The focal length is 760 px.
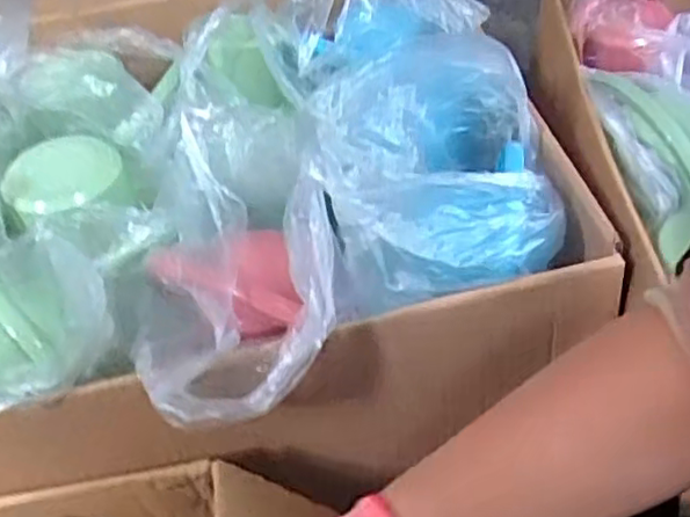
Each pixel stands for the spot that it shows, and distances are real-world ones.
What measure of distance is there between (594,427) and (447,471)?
0.208 ft

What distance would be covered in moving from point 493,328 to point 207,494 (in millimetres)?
229

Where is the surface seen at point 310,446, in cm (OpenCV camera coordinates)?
(-2.5, 14.0, 57.4)

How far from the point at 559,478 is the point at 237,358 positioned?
243mm

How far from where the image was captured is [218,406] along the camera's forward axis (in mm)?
480

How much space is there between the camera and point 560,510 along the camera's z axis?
0.31 metres

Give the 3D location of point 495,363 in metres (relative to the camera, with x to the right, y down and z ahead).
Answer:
(0.115, 0.079, 0.568)

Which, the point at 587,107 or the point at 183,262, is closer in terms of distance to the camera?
the point at 183,262

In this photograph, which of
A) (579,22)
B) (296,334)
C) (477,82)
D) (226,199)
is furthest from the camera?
(579,22)

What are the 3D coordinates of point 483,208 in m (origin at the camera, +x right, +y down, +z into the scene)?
(0.096, -0.035, 0.514)

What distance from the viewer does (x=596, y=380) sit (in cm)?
31.3

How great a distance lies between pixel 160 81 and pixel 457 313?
426 mm

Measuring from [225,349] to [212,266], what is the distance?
62 millimetres

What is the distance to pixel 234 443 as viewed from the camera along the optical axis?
55.1cm

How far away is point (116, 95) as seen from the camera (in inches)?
28.44

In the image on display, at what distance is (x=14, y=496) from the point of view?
521mm

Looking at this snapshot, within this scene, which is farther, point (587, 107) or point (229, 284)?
point (587, 107)

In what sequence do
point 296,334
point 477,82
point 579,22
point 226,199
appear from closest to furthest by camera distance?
point 296,334 < point 226,199 < point 477,82 < point 579,22

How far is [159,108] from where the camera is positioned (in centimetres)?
70.8

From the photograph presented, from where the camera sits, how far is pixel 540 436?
30.7 cm

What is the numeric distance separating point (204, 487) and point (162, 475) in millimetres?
29

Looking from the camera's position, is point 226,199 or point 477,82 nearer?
point 226,199

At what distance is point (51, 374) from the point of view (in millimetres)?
485
